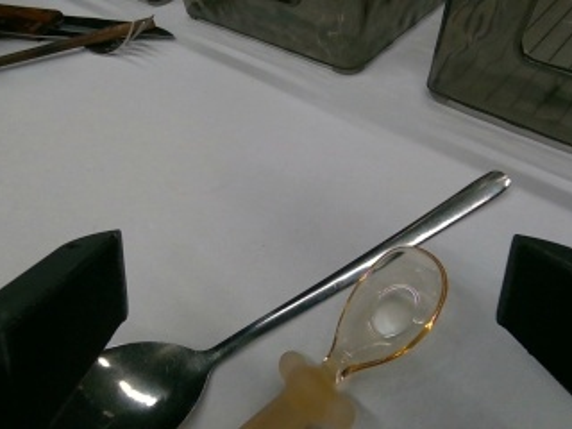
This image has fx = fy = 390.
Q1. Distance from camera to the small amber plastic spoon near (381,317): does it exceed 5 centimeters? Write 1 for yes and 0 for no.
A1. 1

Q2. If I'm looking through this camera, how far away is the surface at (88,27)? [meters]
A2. 0.277 meters

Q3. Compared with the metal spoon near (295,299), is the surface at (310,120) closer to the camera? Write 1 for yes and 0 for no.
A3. 0

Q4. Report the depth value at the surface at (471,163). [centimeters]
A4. 16.8 centimeters

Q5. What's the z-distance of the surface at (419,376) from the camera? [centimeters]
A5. 11.9 centimeters

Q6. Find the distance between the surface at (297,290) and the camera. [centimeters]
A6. 14.0 centimeters

